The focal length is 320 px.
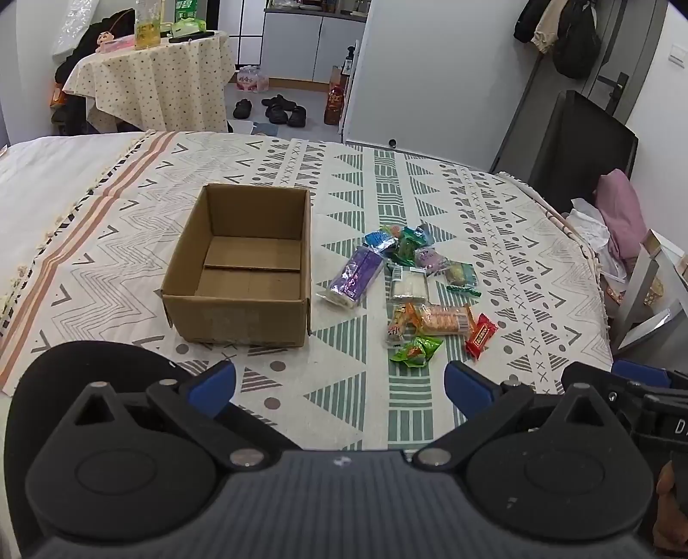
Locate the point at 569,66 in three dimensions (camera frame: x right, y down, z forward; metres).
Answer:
(0.966, -0.929, 0.843)

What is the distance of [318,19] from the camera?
192.6 cm

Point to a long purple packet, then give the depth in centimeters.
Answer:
(355, 277), 42.7 centimeters

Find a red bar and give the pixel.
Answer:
[480,336]

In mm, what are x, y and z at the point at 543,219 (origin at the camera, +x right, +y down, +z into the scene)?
(498, -163, 660)

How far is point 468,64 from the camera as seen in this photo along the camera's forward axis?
1280 mm

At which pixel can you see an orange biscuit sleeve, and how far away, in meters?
[439, 320], 0.401 meters

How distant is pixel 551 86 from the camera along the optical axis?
109.2cm

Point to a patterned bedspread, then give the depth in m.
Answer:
(430, 181), 0.709 m

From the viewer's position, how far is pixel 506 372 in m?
0.394

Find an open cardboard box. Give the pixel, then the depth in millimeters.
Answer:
(241, 267), 427 millimeters

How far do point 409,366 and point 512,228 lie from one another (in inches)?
18.17

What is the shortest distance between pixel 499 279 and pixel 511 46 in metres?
1.510

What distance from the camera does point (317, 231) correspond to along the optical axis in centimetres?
52.3

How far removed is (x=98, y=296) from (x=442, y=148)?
181.3 centimetres

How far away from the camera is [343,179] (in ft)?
2.162

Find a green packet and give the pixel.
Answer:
(416, 351)

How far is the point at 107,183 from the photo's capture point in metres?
0.541

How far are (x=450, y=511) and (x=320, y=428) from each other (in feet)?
1.009

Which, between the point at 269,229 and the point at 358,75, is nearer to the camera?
the point at 269,229

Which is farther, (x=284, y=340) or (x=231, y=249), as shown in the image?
(x=231, y=249)

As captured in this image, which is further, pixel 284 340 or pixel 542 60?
pixel 542 60

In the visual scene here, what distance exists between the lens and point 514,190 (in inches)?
29.52
